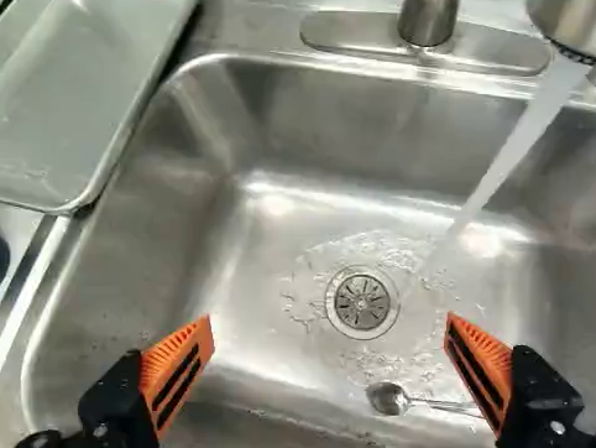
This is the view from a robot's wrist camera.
Q: In three-dimensional space, how far apart are the shallow metal tray near (x=57, y=83) and the sink near (x=292, y=235)?
A: The distance is about 33.2 centimetres.
Q: I need the actual distance from pixel (x=106, y=207) to the spoon near (x=390, y=399), not the on-screen one.
A: That's roughly 41.0 centimetres.
Q: I'm wondering how far pixel (x=85, y=89) is from pixel (x=581, y=130).
A: About 53.4 centimetres.
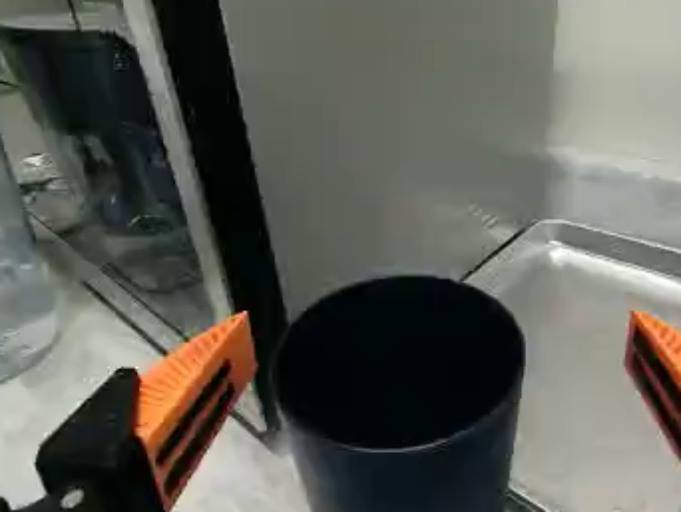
Q: In three-dimensional space, how far apart are the metal tray near (x=578, y=311) and pixel (x=415, y=8)?
A: The distance is about 30.3 centimetres.
Q: I need the actual distance from pixel (x=371, y=172) to pixel (x=333, y=28), not the on-screen one.
A: That's roughly 9.1 centimetres.
Q: I'm wondering how far pixel (x=476, y=317) is from pixel (x=572, y=339).
A: About 24.9 centimetres.
